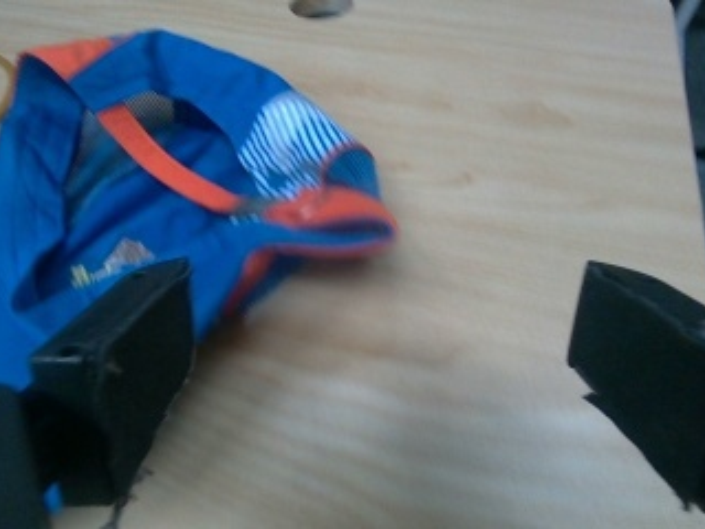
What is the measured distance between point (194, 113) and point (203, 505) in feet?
0.666

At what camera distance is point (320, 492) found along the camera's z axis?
15.8 centimetres

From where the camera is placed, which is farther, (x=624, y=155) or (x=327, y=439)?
(x=624, y=155)

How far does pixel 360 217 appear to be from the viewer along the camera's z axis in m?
0.173

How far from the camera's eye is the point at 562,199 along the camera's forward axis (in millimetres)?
239

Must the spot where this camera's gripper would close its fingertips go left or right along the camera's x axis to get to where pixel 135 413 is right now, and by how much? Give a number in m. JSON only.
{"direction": "left", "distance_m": 0.038}

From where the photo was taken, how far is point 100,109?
8.81 inches

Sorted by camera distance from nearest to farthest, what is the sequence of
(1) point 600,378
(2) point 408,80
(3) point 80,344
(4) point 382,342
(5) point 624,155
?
(3) point 80,344 → (1) point 600,378 → (4) point 382,342 → (5) point 624,155 → (2) point 408,80

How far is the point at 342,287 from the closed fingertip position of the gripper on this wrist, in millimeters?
96

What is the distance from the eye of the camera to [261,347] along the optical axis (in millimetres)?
191

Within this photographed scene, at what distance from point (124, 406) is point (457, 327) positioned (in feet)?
0.486

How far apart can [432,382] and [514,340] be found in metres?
0.038

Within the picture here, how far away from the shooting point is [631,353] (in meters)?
0.080

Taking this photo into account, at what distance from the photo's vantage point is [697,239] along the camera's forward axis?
0.221 m

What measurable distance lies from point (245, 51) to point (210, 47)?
0.092 metres

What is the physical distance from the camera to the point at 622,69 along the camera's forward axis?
30.7 centimetres

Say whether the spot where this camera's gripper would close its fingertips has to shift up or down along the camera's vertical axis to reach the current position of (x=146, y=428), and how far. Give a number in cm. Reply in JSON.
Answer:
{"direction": "down", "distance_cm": 2.0}

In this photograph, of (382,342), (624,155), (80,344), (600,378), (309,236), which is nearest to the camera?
(80,344)

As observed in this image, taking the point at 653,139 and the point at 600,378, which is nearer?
the point at 600,378

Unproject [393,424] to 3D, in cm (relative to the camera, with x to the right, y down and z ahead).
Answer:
(1.4, 5.7, 17.2)

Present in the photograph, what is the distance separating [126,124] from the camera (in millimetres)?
229

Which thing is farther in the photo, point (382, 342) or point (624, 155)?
point (624, 155)

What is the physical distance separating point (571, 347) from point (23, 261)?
209 mm

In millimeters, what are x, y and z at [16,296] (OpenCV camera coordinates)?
(-139, 13, 192)

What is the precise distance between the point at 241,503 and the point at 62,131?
7.77 inches

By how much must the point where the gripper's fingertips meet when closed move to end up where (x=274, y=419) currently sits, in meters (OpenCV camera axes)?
(-0.033, 0.050, 0.060)

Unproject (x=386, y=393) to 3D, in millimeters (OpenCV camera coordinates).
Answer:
(12, 48, 179)
